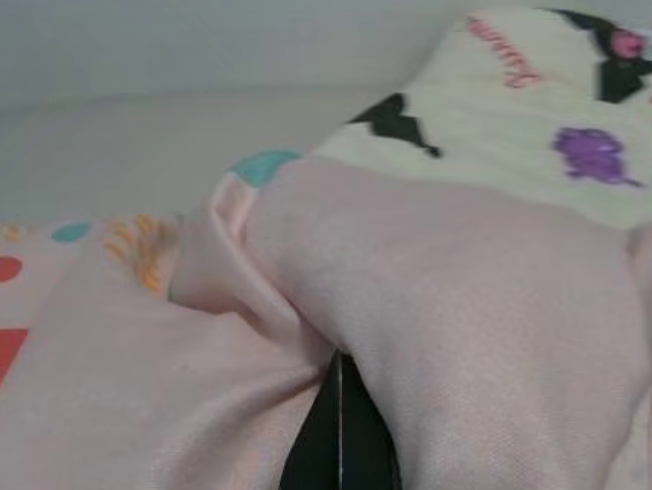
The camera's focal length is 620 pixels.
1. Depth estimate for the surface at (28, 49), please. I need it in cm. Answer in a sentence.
I'd say 92.1 centimetres.
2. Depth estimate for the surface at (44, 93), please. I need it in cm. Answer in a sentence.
I'd say 96.7 centimetres.
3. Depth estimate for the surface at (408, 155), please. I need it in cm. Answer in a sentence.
I'd say 70.5 centimetres.
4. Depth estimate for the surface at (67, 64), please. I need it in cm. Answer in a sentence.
I'd say 93.6 centimetres.
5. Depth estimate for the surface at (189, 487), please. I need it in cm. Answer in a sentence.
I'd say 8.9 centimetres.
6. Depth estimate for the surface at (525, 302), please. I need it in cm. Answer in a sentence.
I'd say 8.5 centimetres.
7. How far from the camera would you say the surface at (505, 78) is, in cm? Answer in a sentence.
It's about 80.9 centimetres away.
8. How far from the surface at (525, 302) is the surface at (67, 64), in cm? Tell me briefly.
About 99.0 centimetres.
